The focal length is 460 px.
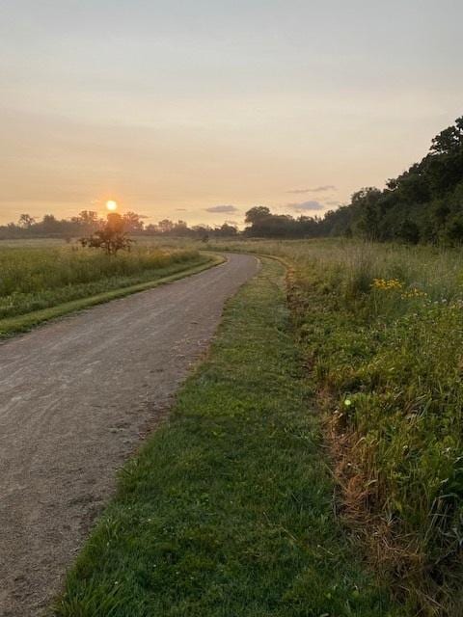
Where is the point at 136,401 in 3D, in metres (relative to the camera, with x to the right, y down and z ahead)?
(-1.13, 1.11, 5.46)

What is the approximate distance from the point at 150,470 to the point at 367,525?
1740mm

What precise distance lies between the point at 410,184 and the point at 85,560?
4408 cm

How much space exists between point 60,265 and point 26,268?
1446 mm

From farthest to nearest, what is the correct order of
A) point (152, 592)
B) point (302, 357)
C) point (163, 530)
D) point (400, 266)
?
1. point (400, 266)
2. point (302, 357)
3. point (163, 530)
4. point (152, 592)

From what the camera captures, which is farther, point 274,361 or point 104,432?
point 274,361

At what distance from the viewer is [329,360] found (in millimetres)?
6750

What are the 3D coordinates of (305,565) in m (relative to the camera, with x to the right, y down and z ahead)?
(0.47, 1.62, 2.89)

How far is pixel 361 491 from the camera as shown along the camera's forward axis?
11.6 ft

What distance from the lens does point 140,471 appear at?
3.80 meters

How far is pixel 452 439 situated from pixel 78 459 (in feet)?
10.2

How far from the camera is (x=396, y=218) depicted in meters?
41.8

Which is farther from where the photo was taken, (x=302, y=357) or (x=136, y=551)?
(x=302, y=357)

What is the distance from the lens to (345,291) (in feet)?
36.3

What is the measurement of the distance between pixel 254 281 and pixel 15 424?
14477mm

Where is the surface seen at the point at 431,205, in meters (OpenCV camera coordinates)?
(14.48, -7.43, 33.16)

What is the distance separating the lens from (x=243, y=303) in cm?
1247

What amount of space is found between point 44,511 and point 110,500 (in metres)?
0.46

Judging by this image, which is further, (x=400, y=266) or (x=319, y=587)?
(x=400, y=266)

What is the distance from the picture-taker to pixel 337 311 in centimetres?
1009

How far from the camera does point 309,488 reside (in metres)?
3.71

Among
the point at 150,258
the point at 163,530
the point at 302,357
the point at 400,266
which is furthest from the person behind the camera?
the point at 150,258

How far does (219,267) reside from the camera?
27.3m
